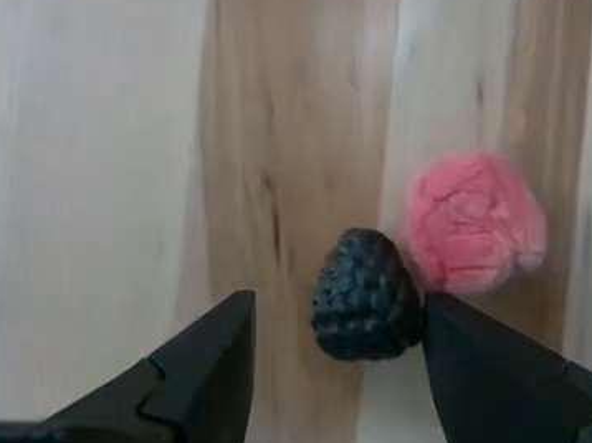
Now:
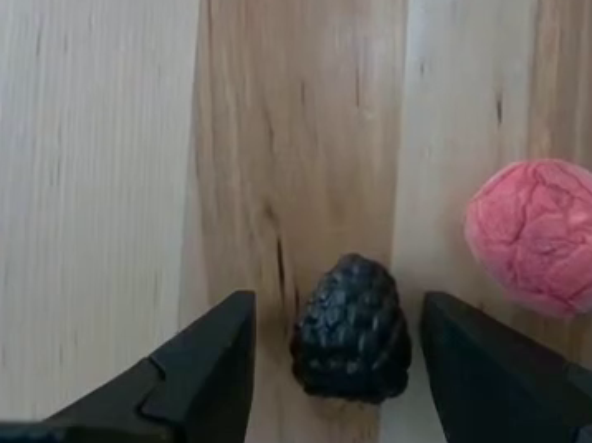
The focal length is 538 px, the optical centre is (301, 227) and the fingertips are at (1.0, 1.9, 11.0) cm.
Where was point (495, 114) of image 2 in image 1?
[476, 98]
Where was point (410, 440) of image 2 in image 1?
[391, 395]
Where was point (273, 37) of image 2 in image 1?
[276, 22]
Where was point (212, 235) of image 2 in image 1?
[213, 203]
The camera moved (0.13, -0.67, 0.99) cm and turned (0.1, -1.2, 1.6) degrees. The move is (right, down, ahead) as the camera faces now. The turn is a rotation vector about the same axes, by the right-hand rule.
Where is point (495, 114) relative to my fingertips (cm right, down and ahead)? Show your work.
Same point in image 1: (476, 98)
Lens distortion: small
Corrected for the turn = (476, 98) rotated by (-0.1, 1.2, -1.6) degrees = (485, 93)
Disparity in y = 93 - 114 = -21 px
Pixels from centre = 93 - 227 = -134 px
Depth = (focal length * move down - pixels from centre * move ahead) / disparity = (538 * (-0.67) - (-134) * 0.99) / (-21) = (-360.46 - (-132.66)) / (-21) = -227.8 / (-21) = 10.8 cm
Right of the camera = (x - centre x) * depth / focal length = (495 - 301) * 10.8 / 538 = 3.9 cm
Down from the camera = (y - centre y) * depth / focal length = (114 - 227) * 10.8 / 538 = -2.3 cm
Offset = (right, down, depth) - fingertips = (3.9, -2.3, 10.8) - (1.0, 1.9, 11.0) = (2.9, -4.2, -0.2) cm
If I closed now, would that point be between the fingertips? no
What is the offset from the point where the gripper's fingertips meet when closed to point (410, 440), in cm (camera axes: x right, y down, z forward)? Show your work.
Same point in image 1: (391, 395)
Lens distortion: small
Corrected for the turn = (391, 395) rotated by (-0.1, 1.2, -1.6) degrees = (407, 394)
Disparity in y = 394 - 440 = -46 px
Pixels from centre = 394 - 227 = 167 px
Depth = (focal length * move down - pixels from centre * move ahead) / disparity = (538 * (-0.67) - 167 * 0.99) / (-46) = (-360.46 - 165.33) / (-46) = -525.79 / (-46) = 11.4 cm
Right of the camera = (x - centre x) * depth / focal length = (410 - 301) * 11.4 / 538 = 2.3 cm
Down from the camera = (y - centre y) * depth / focal length = (440 - 227) * 11.4 / 538 = 4.5 cm
Offset = (right, down, depth) - fingertips = (2.3, 4.5, 11.4) - (1.0, 1.9, 11.0) = (1.3, 2.6, 0.4) cm
If I closed now, would that point be between the fingertips? no
